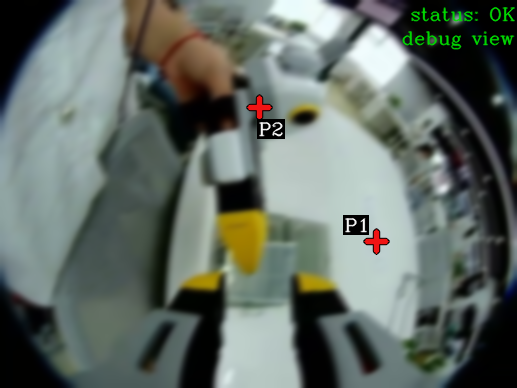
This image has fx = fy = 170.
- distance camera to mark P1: 47.0 centimeters
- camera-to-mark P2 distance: 12.1 centimeters
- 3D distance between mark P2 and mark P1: 57.2 centimeters
